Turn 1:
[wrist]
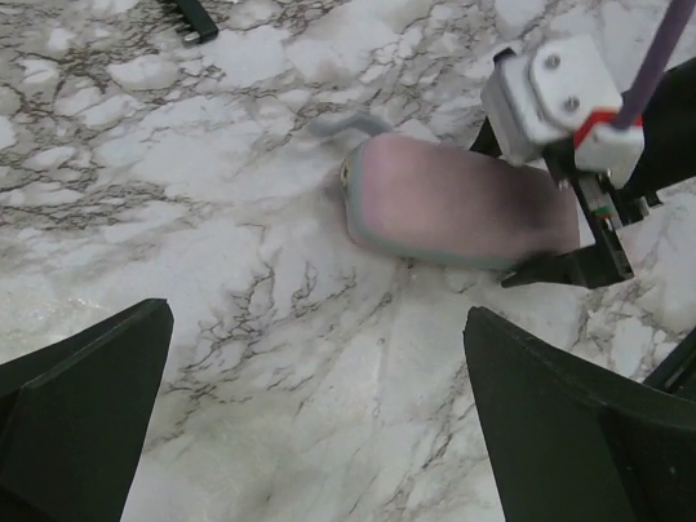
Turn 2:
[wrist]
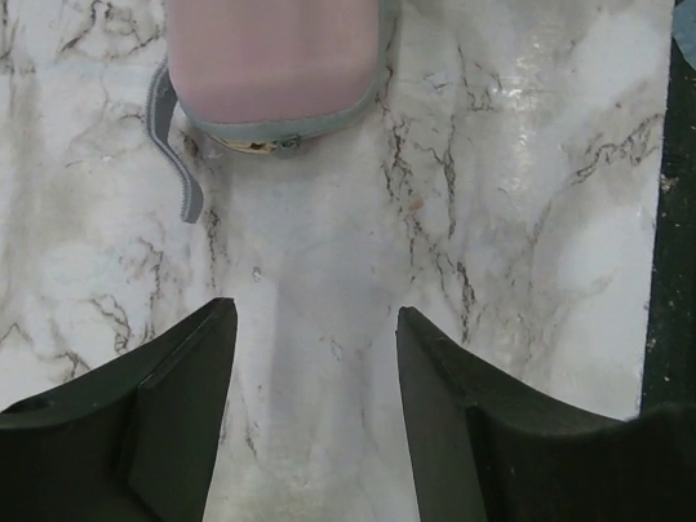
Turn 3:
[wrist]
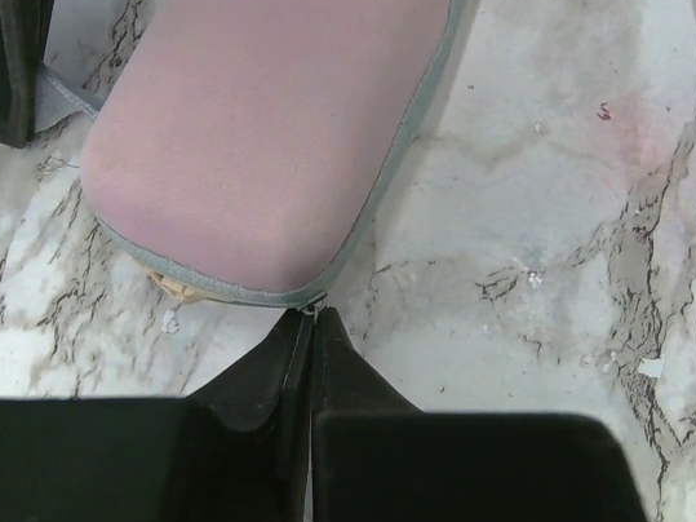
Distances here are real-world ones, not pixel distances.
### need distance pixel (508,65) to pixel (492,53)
~0.7 centimeters

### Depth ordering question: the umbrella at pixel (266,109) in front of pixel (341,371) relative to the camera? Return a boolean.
false

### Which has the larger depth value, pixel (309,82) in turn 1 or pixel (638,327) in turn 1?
Pixel (638,327) in turn 1.

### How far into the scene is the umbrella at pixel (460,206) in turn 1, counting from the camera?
Around 31.7 centimeters.

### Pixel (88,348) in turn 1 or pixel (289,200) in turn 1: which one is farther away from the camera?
Pixel (289,200) in turn 1 is deeper.

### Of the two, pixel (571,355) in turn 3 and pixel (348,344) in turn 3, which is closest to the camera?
Going with pixel (348,344) in turn 3.

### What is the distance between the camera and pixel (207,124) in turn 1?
I'd estimate 31.1 centimeters.

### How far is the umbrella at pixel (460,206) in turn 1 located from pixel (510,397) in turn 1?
They're about 21.8 centimeters apart.

